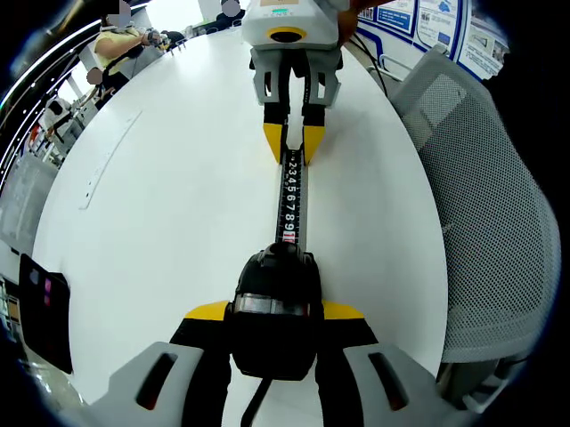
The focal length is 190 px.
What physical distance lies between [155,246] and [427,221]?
0.34 metres

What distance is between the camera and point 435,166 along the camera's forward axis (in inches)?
8.13

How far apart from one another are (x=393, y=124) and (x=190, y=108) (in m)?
0.38

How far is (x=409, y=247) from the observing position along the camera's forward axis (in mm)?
170

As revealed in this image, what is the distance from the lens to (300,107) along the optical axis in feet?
0.86

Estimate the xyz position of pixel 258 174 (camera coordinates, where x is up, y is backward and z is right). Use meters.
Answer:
(0.050, -0.218, -0.026)

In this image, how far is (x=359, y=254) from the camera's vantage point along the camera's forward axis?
17.3cm

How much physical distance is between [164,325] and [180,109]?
38.4 cm

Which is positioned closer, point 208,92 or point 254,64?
point 254,64

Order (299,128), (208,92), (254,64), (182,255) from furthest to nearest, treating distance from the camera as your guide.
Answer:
(208,92) → (299,128) → (182,255) → (254,64)

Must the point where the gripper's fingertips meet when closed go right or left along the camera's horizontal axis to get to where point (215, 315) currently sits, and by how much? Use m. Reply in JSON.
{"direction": "left", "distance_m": 0.038}

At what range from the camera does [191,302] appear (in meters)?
0.17

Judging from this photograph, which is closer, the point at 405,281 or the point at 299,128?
the point at 405,281

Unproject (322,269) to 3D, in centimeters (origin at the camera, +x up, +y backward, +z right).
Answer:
(-5.1, -17.1, 4.0)

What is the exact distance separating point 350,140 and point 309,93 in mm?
102

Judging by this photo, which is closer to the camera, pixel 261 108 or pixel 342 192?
pixel 342 192

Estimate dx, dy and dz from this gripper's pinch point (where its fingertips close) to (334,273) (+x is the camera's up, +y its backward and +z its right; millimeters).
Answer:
(4, -53, 48)

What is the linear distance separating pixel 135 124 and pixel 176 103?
12.5 cm

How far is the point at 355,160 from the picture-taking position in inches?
8.52

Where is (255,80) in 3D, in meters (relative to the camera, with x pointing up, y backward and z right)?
(0.142, -0.157, -0.027)

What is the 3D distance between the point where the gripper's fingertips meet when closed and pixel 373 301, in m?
0.10

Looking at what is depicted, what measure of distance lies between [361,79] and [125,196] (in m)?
0.51

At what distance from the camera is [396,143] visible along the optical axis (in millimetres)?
222

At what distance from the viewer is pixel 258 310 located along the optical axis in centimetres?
7.9

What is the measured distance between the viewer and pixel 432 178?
21.3 centimetres

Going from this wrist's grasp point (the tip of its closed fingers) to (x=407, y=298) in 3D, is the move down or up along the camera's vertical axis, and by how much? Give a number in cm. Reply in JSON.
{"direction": "down", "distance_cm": 2.7}

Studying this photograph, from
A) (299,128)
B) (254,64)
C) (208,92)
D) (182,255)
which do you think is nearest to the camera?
(254,64)
